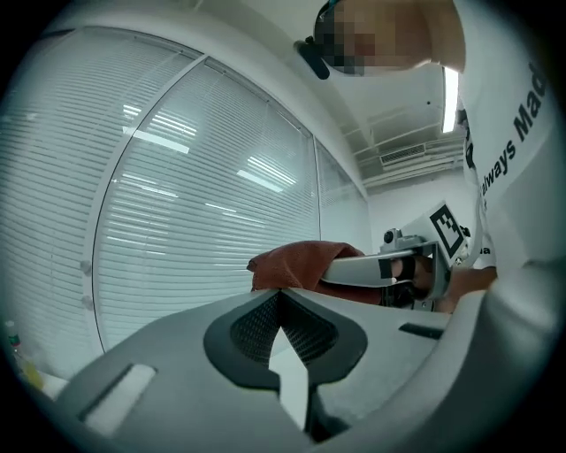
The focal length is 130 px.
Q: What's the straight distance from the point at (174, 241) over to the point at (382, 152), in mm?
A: The real-world distance between the point at (174, 241) and the point at (382, 152) is approximately 2613 mm.
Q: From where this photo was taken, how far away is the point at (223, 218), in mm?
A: Measured from the camera, the point at (223, 218) is 421 mm away.
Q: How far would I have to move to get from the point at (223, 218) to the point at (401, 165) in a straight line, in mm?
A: The estimated distance from the point at (401, 165) to the point at (223, 218) is 2465 mm.
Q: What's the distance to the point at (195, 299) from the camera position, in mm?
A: By my estimate, the point at (195, 299) is 323 mm from the camera.
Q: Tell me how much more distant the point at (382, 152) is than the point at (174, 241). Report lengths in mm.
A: Measured from the camera, the point at (382, 152) sits behind the point at (174, 241) by 1369 mm.
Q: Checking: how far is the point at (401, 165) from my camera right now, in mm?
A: From where the picture was taken, the point at (401, 165) is about 1536 mm away.
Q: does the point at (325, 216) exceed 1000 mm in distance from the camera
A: No
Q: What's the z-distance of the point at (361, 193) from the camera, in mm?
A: By my estimate, the point at (361, 193) is 1740 mm from the camera.
